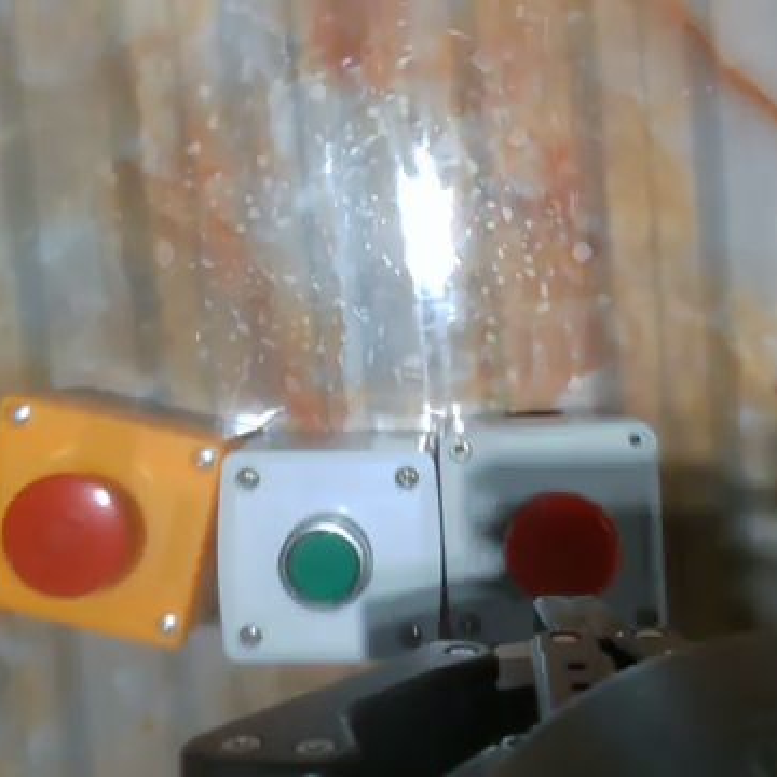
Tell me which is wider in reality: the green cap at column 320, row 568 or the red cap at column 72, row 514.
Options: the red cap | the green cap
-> the red cap
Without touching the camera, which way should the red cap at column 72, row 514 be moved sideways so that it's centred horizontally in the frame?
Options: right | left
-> right
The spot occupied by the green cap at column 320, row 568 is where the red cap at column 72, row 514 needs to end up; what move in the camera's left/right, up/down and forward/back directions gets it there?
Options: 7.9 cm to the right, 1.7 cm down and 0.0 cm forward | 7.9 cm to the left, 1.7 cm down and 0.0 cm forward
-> 7.9 cm to the right, 1.7 cm down and 0.0 cm forward
